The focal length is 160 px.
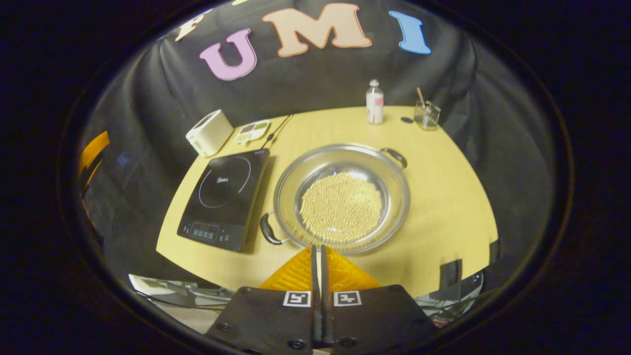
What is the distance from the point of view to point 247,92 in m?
0.57

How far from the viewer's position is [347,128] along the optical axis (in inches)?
21.65

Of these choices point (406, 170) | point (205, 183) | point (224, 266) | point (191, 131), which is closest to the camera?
point (224, 266)

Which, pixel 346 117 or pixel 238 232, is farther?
pixel 346 117

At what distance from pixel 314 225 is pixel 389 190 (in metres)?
0.19

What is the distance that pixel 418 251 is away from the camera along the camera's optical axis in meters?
0.25

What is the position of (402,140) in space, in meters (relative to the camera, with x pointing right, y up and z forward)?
(0.287, 0.156, 0.461)

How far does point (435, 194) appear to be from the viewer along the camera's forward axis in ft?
1.04

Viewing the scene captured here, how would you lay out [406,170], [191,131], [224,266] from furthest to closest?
[191,131]
[406,170]
[224,266]

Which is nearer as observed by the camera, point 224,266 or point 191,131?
point 224,266

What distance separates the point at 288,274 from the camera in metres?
0.09

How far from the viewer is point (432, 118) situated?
420mm

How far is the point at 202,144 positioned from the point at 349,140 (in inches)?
24.27

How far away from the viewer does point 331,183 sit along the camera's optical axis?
0.40m

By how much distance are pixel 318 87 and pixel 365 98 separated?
21.7 cm

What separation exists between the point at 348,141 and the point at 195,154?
0.76 m

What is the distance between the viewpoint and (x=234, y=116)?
0.69 metres

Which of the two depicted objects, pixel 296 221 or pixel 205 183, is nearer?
pixel 296 221

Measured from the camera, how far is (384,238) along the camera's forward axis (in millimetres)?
250

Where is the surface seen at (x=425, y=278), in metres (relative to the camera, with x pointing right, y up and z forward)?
(0.219, -0.222, 0.201)

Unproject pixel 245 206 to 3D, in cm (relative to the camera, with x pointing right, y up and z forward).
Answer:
(-17.3, -7.0, 35.1)

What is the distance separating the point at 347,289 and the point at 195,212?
0.48 m

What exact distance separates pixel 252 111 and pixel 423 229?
84.8 cm
